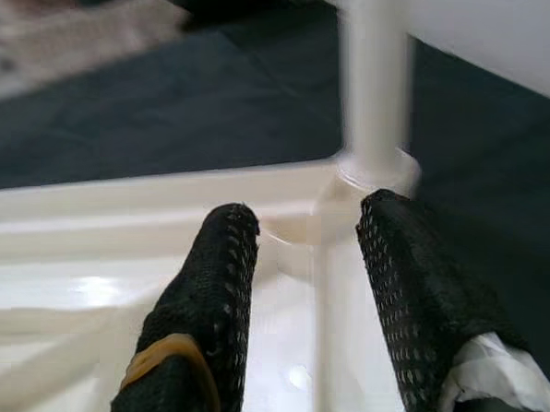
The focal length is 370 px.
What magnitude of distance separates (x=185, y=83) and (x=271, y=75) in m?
0.115

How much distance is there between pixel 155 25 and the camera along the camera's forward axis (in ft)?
3.092

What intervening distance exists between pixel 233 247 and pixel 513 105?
0.362m

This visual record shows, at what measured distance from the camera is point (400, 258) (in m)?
0.072

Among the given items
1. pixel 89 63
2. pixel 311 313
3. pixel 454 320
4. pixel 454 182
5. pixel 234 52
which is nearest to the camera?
pixel 454 320

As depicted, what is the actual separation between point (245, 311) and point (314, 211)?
156 millimetres

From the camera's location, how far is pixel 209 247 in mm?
75

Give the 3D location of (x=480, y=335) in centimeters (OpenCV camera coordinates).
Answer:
(3.1, 1.9, 5.6)

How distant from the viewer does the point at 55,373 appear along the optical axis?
197 millimetres

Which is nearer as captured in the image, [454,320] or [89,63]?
[454,320]

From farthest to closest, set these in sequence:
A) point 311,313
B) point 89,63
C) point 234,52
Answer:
point 89,63 > point 234,52 > point 311,313

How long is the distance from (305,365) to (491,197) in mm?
178

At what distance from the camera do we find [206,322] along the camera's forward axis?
2.36 inches

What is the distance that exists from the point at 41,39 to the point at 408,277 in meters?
1.094

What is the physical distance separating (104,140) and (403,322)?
0.400 meters

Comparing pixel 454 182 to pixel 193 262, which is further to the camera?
pixel 454 182

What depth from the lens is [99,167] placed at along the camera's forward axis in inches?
14.04

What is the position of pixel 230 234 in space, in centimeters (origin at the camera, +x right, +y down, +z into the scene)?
(-1.0, 0.6, 8.0)

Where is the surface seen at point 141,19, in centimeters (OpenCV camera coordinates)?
(-33.7, -47.1, 92.6)

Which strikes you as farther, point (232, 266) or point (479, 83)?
point (479, 83)

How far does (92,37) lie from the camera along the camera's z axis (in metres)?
0.917

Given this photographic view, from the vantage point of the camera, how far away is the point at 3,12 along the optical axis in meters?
0.859

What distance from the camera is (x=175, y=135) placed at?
381mm
